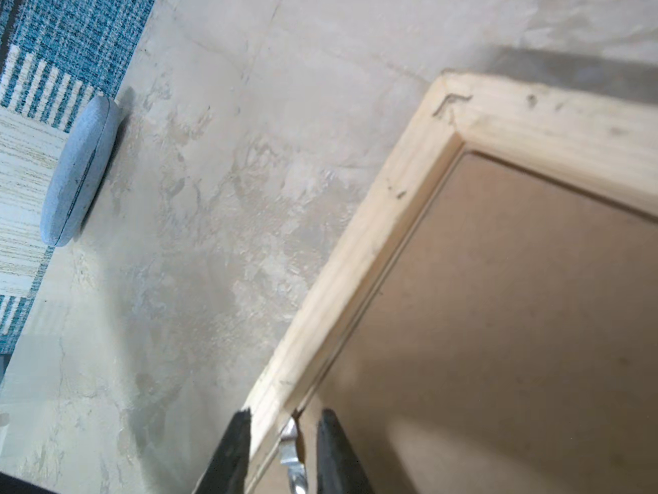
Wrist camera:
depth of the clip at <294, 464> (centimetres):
11.7
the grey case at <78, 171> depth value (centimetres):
30.7
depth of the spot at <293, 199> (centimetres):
15.5
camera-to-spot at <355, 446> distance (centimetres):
10.9
